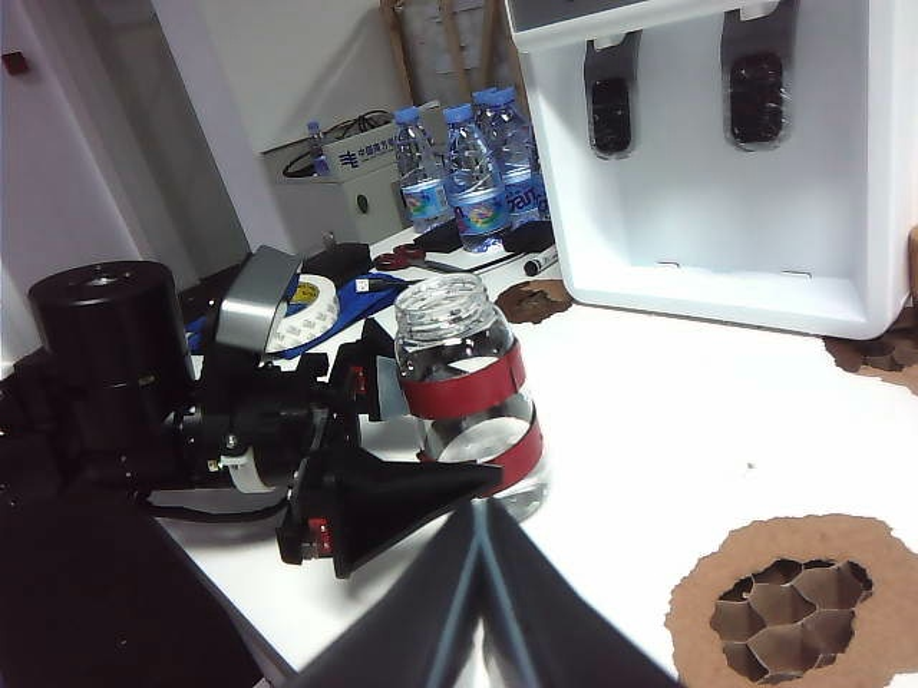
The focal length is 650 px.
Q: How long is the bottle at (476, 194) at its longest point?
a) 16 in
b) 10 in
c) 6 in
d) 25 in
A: c)
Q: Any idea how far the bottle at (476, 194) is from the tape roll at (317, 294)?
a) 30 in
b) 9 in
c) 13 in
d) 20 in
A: b)
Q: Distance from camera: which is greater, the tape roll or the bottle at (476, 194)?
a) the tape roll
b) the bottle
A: b)
